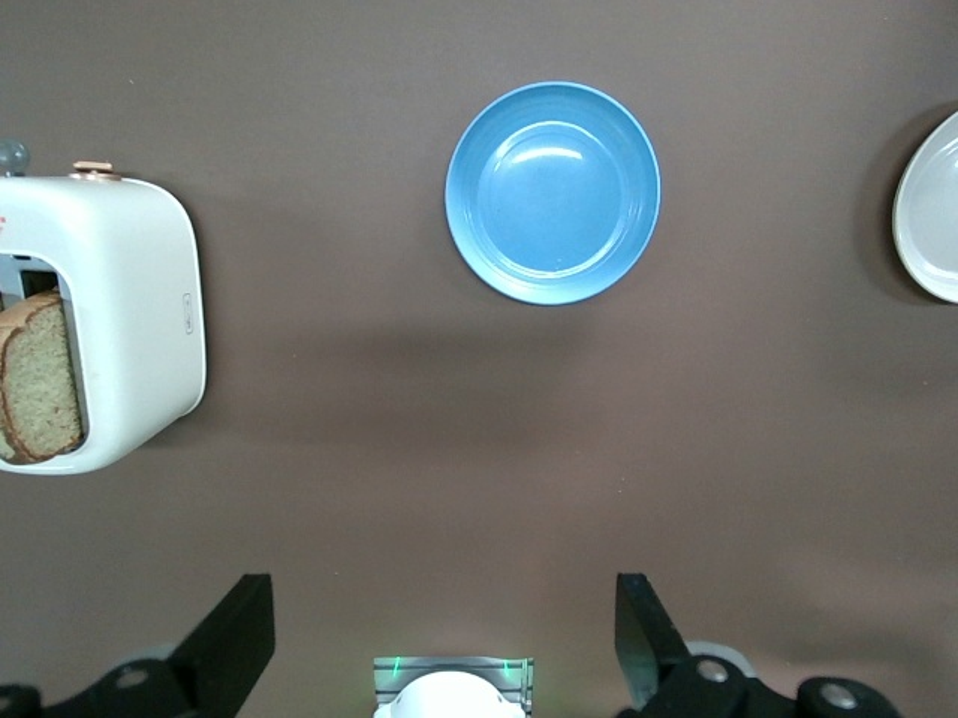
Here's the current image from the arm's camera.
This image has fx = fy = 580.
Prompt: Tearing strips off a print of this image starting at its bottom, which of the bread slice at [41, 427] or the white toaster at [101, 235] is torn away first?
Response: the bread slice

Prompt: If the white toaster at [101, 235] were moved farther out on its current side of the gripper, which way would it go in the image, left or right?
Response: left

Prompt: Which side of the gripper, from the camera's view, would an incorrect description put the white toaster at [101, 235] on, right or left?
Response: right

